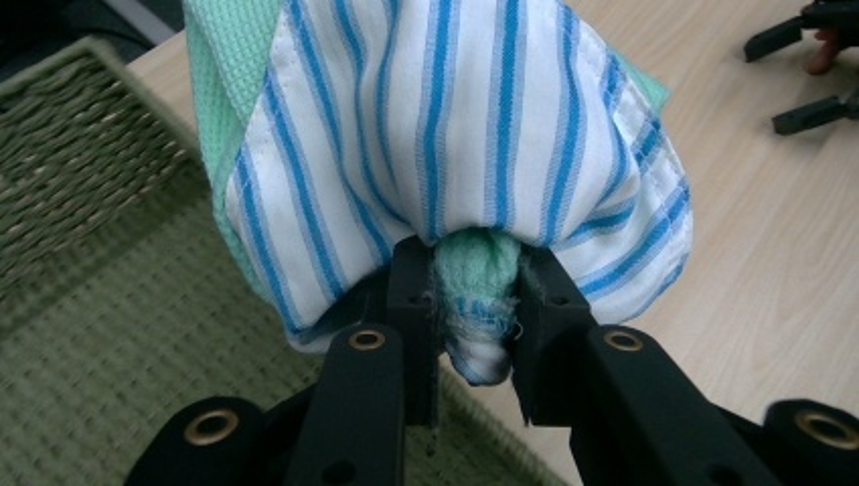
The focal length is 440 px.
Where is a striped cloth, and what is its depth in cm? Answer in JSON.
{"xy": [452, 116], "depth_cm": 8.4}
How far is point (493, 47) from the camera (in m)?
0.083
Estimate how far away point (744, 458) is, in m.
0.048
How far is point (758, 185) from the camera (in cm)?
34.2
